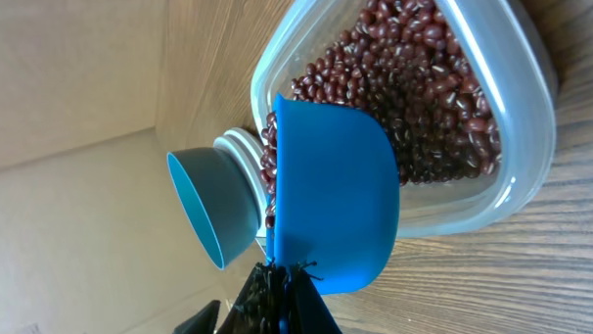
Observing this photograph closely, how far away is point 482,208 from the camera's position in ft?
0.363

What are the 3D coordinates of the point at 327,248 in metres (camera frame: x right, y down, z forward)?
(0.010, 0.027, 0.105)

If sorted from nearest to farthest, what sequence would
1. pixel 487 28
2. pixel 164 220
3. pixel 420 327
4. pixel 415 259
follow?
1. pixel 487 28
2. pixel 415 259
3. pixel 420 327
4. pixel 164 220

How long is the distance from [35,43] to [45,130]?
40.2 cm

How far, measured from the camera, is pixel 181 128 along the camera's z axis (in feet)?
2.552

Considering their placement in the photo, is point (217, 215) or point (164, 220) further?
point (164, 220)

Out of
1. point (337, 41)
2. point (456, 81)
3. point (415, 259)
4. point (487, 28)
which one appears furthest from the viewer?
point (415, 259)

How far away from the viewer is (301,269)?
8.7 cm

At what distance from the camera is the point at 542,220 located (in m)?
0.163

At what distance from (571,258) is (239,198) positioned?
0.963 ft

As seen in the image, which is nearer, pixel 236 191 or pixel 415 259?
pixel 415 259

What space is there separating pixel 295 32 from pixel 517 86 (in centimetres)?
10.5

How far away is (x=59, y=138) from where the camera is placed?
2.916ft

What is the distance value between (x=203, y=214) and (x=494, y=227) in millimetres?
400

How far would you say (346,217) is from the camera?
0.355 feet

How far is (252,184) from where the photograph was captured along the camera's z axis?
15.02 inches

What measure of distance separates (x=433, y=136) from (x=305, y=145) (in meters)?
0.065

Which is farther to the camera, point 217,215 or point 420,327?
point 217,215

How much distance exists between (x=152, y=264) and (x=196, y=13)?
0.917 m

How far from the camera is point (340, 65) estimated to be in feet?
0.575

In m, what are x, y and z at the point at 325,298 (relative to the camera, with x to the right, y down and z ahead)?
(0.038, 0.174, 0.422)

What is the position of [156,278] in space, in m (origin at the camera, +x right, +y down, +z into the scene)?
(-0.482, 0.383, 1.071)

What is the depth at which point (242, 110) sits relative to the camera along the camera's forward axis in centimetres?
42.7
